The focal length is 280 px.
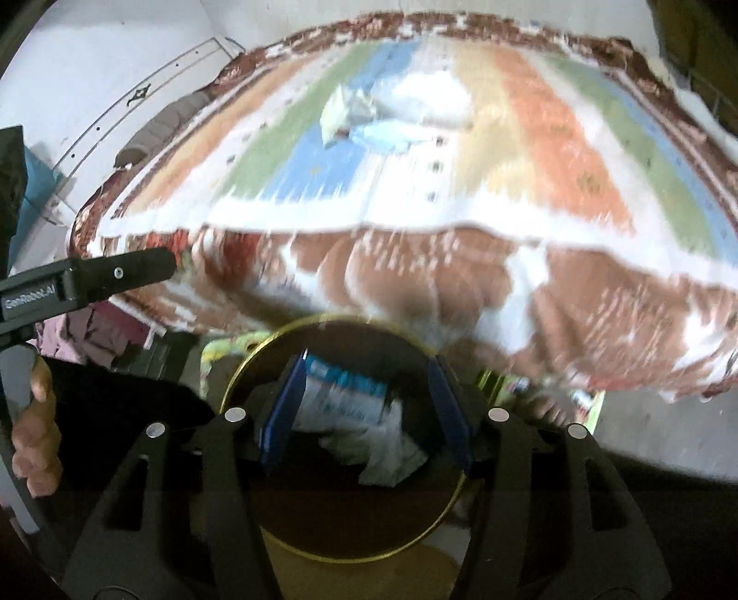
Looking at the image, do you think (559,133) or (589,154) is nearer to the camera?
(589,154)

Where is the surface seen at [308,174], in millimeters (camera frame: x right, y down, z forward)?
(-70, -142, 319)

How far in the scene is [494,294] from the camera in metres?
0.22

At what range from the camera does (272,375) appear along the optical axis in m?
0.31

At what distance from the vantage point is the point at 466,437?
70 millimetres

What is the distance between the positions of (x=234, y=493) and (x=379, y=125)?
391 mm

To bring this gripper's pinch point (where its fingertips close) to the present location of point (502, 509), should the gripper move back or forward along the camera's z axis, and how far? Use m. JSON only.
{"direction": "back", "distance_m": 0.087}

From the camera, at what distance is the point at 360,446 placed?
37.7 centimetres

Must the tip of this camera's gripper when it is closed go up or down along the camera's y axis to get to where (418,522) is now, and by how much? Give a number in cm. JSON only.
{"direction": "down", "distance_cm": 17.3}

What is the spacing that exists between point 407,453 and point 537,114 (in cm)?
57.0

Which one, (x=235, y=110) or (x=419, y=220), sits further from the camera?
(x=235, y=110)

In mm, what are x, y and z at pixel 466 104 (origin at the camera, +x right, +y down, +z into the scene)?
(123, -231, 279)

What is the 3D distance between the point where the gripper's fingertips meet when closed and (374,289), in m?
0.13

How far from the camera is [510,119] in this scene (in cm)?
31.4

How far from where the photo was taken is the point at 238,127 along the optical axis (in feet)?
1.59

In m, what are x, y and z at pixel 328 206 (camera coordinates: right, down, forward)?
(-0.038, -0.087, 0.277)

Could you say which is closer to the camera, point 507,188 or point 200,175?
point 507,188

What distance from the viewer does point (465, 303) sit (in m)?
0.23

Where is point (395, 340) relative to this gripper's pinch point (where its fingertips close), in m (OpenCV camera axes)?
(0.027, 0.011, 0.144)

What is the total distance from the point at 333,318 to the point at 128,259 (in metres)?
0.20

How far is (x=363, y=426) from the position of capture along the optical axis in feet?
1.25

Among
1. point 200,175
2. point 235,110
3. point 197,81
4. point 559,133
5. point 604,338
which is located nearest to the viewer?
point 604,338

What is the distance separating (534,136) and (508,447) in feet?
1.26

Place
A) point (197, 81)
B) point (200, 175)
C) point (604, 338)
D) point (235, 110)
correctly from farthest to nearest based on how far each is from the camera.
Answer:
point (197, 81), point (235, 110), point (200, 175), point (604, 338)

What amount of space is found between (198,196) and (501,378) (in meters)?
0.59

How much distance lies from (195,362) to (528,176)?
1.09 metres

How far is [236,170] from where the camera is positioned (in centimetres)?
37.0
